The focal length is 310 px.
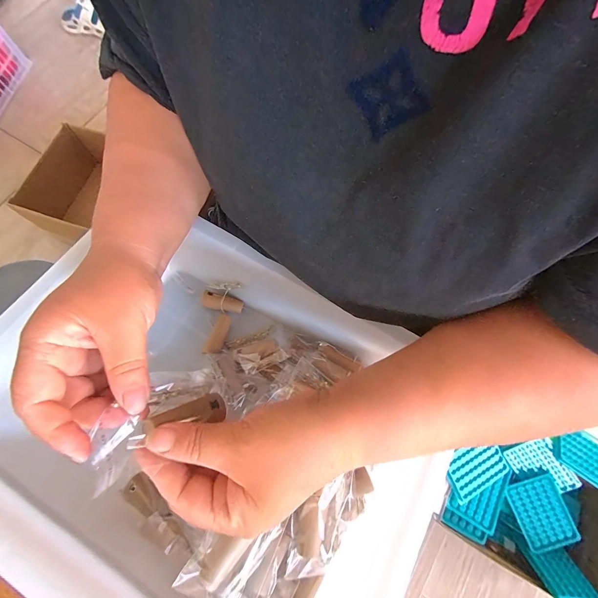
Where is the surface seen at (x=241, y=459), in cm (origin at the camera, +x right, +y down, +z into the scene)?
(-3.1, 8.7, 16.7)

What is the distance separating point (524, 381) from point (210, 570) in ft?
0.806

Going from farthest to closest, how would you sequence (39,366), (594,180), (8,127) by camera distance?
(8,127)
(39,366)
(594,180)

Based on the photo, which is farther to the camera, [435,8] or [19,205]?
[19,205]

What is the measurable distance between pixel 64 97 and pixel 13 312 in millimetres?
1229

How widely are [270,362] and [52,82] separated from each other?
1.466m

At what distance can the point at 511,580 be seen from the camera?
63.7 centimetres

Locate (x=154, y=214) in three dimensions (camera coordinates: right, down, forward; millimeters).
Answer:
(-109, -64, 232)

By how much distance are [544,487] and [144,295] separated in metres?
0.802

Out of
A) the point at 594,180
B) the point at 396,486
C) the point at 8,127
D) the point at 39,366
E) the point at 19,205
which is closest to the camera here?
the point at 594,180

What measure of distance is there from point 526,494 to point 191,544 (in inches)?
26.41

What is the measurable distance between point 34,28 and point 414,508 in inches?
75.00

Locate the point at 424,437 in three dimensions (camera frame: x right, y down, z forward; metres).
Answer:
(0.074, 0.083, 0.182)

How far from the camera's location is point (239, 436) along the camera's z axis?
0.172m

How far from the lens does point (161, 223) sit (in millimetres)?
235

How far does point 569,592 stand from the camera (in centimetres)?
53.9

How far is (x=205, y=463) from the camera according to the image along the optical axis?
0.174 meters

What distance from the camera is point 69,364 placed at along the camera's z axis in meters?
0.181

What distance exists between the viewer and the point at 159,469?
177mm

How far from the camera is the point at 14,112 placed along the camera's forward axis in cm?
106.8

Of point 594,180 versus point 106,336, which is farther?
point 106,336

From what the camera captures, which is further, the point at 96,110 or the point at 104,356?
the point at 96,110

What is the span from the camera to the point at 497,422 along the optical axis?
0.187 metres
